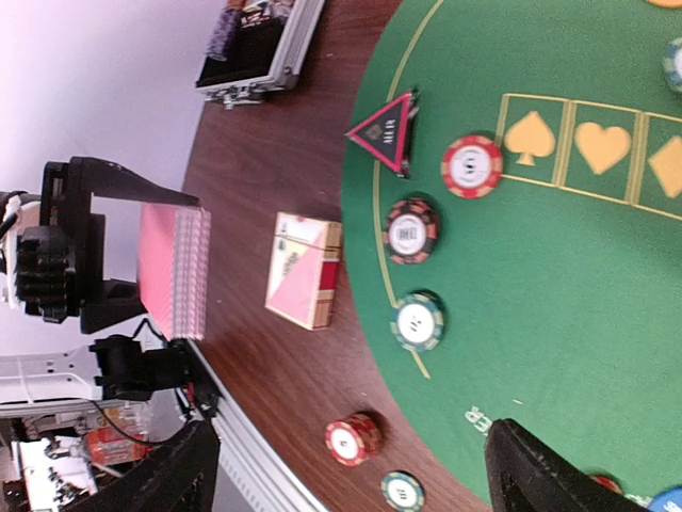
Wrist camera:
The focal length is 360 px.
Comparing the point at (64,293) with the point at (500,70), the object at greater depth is the point at (500,70).
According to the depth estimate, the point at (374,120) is 0.261 m from the camera.
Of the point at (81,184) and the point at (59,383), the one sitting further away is the point at (59,383).
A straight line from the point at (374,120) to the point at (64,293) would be 0.231 m long.
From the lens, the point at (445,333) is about 0.230 m away.
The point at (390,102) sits 0.250 m from the camera.
